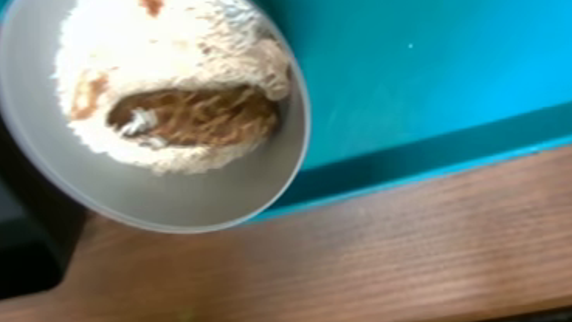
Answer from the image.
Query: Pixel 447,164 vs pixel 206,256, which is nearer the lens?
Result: pixel 447,164
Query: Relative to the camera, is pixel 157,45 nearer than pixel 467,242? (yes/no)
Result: yes
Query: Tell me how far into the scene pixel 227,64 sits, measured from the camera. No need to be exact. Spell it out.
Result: twenty-three centimetres
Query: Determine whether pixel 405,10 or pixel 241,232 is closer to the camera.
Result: pixel 405,10
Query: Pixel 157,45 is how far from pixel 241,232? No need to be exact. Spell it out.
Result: twelve centimetres
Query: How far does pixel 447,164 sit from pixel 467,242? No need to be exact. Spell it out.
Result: seven centimetres
